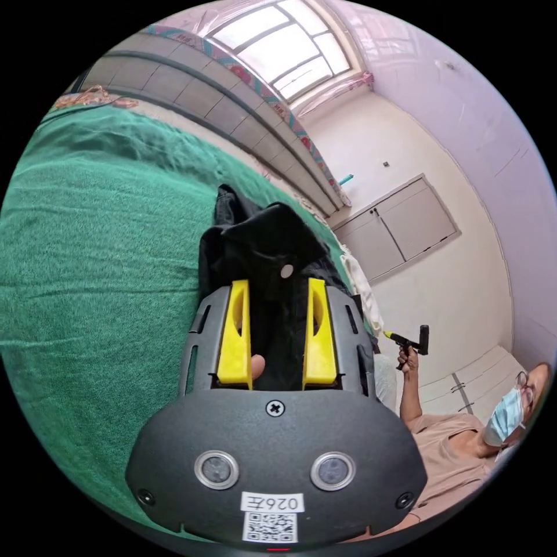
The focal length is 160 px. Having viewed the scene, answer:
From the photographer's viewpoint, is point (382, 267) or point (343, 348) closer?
point (343, 348)

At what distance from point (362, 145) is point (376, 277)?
2.71 metres

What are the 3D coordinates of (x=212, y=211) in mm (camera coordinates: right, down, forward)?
(-138, -148, 299)

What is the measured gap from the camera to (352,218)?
109.38 inches

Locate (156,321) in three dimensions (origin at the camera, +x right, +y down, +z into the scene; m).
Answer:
(-0.137, 0.041, 0.149)

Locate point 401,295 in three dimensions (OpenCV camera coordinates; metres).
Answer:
(2.153, 0.191, 2.449)

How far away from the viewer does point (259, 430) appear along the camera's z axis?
4.0 cm

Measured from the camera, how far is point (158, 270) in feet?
0.57

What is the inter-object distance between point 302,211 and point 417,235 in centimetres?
269.4

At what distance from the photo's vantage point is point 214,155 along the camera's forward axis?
39.0 cm

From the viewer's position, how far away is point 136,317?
13.2 centimetres

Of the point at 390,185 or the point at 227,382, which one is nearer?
the point at 227,382

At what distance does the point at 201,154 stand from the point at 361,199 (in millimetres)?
3138

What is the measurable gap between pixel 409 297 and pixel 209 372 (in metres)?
3.28

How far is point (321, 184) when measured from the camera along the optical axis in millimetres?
2013

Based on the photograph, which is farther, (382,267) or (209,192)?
(382,267)

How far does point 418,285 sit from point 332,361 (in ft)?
10.72

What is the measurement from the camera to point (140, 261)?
0.16m

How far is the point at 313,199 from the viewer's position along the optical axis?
7.554 feet

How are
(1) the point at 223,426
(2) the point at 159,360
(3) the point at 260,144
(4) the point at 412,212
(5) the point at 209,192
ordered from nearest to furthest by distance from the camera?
(1) the point at 223,426
(2) the point at 159,360
(5) the point at 209,192
(3) the point at 260,144
(4) the point at 412,212

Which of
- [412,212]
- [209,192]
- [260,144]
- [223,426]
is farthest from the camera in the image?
[412,212]

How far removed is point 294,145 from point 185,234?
165.1cm

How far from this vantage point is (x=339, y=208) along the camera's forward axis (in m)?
2.85
